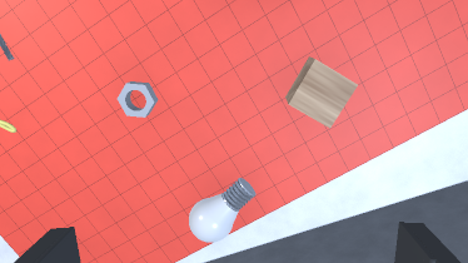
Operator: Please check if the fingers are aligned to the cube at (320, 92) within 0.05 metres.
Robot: no
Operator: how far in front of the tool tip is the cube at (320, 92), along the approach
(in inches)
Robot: roughly 9.7 inches
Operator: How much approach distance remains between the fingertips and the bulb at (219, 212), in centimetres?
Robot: roughly 25.5 centimetres
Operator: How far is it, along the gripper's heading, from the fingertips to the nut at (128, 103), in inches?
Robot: roughly 11.2 inches
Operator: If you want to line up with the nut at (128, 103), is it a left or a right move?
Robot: left
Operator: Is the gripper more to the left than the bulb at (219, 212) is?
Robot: no
